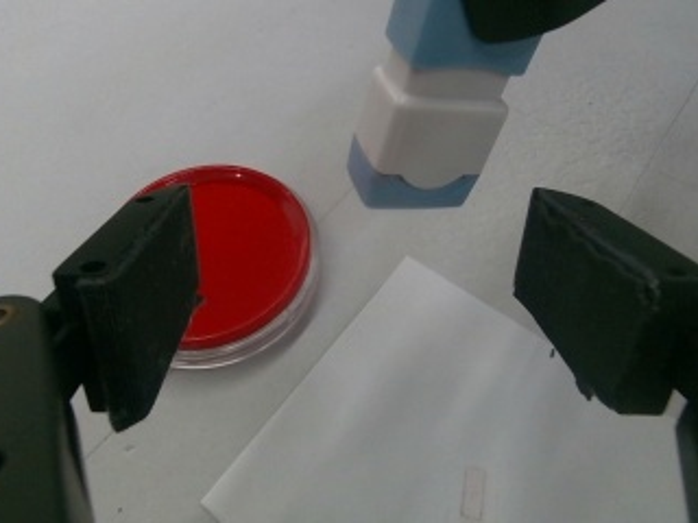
Q: distance between the surface at (347, 120) and the surface at (496, 107)?
Options: 9.9cm | 14.1cm | 7.0cm
Answer: 14.1cm
I need to know which of the surface at (57, 77) and the surface at (496, 107) is farther from the camera.
Options: the surface at (57, 77) | the surface at (496, 107)
Answer: the surface at (57, 77)
Let me know the depth of the upright blue-and-white stick at (432, 107).
Options: 8.4cm | 23.1cm | 14.0cm | 5.1cm
Answer: 8.4cm
